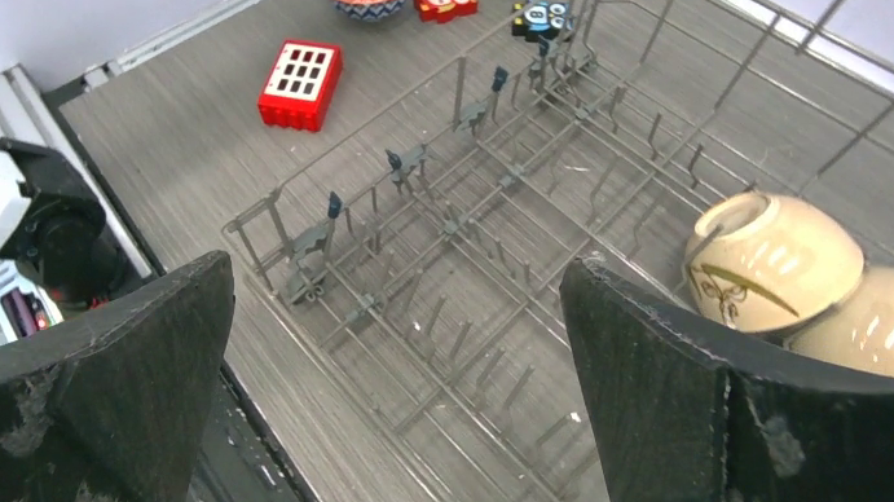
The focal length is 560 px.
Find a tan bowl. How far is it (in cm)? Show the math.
Position in the image: (778, 269)
Edges: (738, 196), (801, 322)
Size in pixels = √((801 - 738)² + (322 - 196)²) = 141 px
Real size ≈ 10.2 cm
Depth = focal length · real size / size in pixels = 560 · 10.2 / 141 = 40.5 cm
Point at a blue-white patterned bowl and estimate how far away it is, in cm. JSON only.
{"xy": [374, 0], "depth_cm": 61.6}
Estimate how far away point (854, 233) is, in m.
0.522
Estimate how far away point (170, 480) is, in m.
0.111
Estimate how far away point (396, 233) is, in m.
0.533
